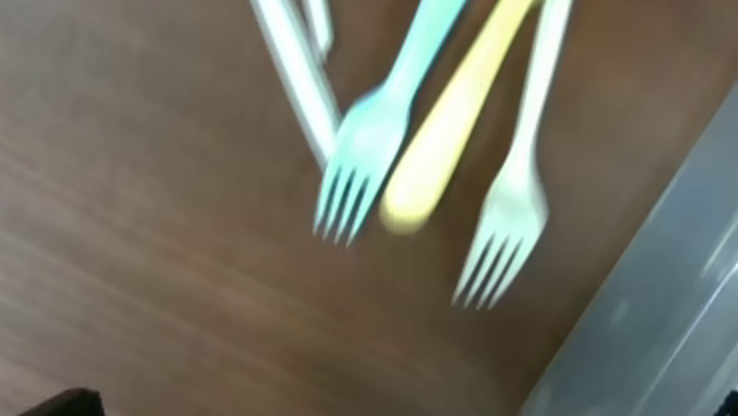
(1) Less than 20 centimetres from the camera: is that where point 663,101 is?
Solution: no
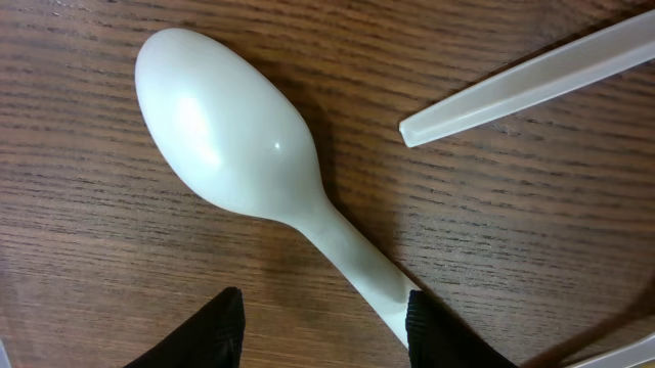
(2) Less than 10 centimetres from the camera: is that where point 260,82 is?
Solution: yes
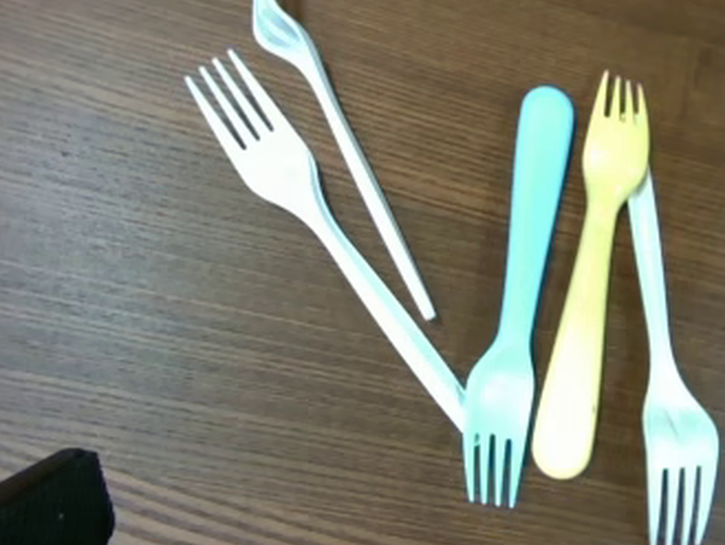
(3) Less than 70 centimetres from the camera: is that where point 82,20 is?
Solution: yes
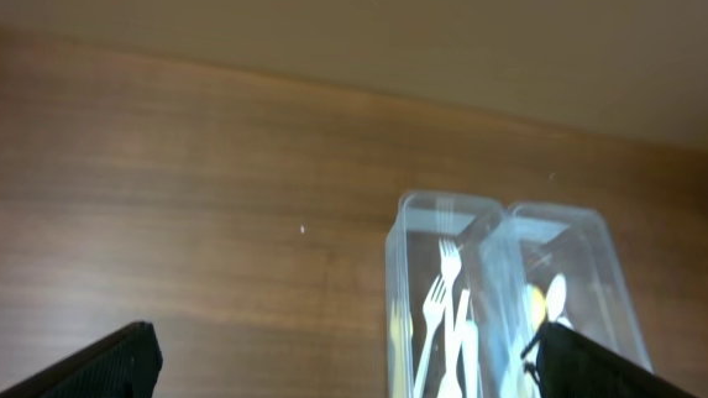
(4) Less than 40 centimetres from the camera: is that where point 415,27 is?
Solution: no
